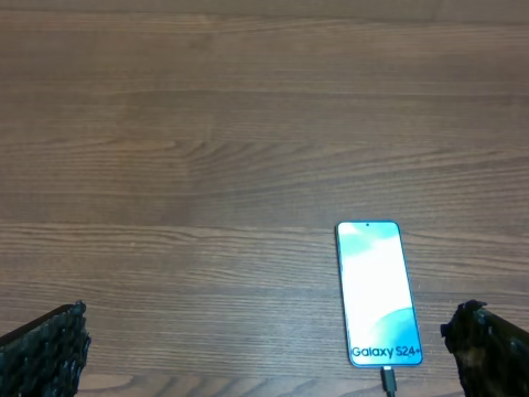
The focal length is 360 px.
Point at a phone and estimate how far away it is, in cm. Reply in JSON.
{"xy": [378, 299], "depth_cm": 39.0}
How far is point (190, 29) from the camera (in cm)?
57.2
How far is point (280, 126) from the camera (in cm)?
49.3
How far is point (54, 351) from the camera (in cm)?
8.3
